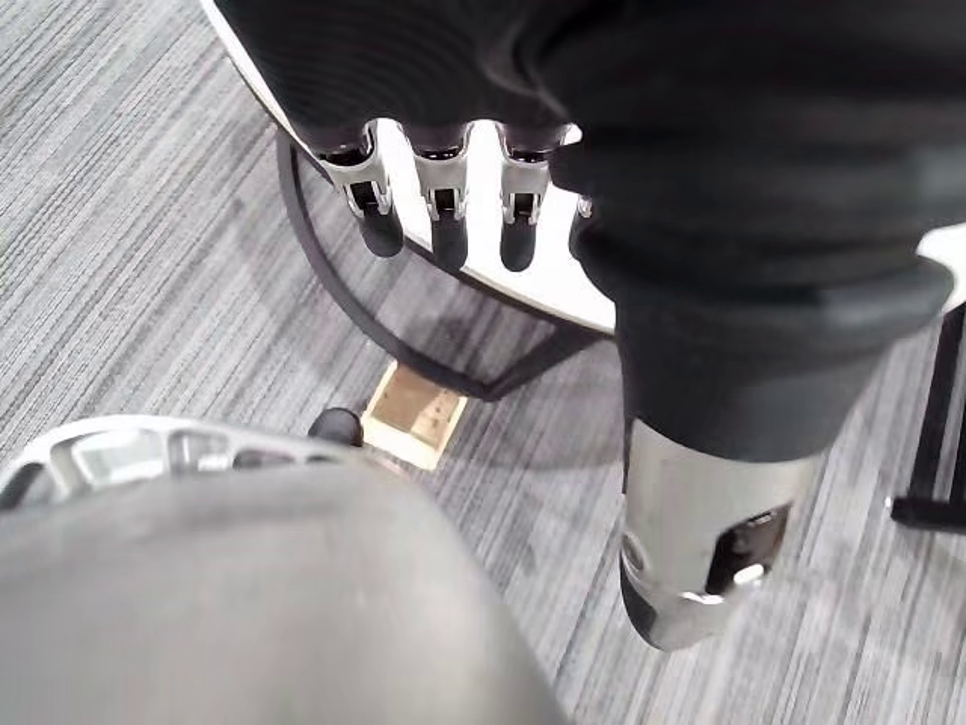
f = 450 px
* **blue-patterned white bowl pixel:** not visible
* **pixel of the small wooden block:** (414, 411)
